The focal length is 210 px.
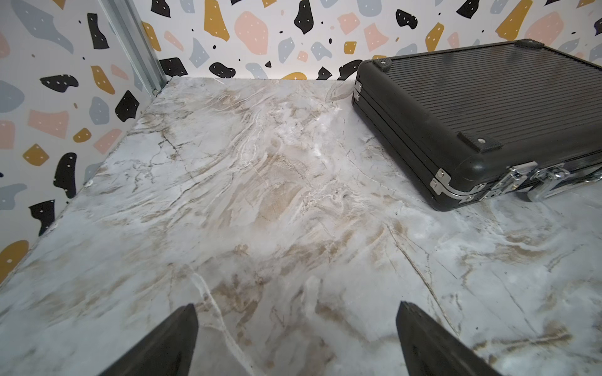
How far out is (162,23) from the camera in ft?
1.168

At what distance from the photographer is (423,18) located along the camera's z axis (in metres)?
0.346

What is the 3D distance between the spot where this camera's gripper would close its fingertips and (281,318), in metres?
0.070

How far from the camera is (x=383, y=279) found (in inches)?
6.76

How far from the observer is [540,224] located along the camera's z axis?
0.201 meters

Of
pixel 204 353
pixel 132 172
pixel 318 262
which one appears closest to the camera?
pixel 204 353

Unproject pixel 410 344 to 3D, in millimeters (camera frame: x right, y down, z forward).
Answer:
(45, 55, 84)

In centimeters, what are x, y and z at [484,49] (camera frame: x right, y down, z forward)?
(26.4, -19.4, 30.0)

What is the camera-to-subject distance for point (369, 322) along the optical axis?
0.154 m

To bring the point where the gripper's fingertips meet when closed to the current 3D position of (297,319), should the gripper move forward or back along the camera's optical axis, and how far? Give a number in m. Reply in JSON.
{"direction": "forward", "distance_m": 0.060}

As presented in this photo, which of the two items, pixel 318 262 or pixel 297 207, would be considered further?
pixel 297 207

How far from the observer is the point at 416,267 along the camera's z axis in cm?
17.8

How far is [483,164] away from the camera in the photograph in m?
0.167

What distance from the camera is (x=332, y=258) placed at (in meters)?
0.183

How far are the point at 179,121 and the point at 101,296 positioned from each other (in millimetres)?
228

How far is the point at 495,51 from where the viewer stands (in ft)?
0.966

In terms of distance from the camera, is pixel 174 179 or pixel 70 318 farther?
pixel 174 179

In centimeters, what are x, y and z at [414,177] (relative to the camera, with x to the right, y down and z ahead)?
(12.4, -1.8, 22.3)

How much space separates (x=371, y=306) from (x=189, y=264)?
5.93 inches

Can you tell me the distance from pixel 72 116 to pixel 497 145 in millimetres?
487

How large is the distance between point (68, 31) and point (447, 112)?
0.482 meters

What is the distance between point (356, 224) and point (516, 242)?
0.468 feet

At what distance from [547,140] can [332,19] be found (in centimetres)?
32.5

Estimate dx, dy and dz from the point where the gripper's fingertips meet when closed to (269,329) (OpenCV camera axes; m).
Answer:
(-0.020, 0.039, 0.056)

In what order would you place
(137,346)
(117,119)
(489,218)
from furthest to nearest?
(117,119)
(489,218)
(137,346)

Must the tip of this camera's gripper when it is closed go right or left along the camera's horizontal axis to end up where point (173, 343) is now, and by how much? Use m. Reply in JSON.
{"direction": "left", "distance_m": 0.046}

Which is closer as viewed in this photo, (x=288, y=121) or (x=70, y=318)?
(x=70, y=318)
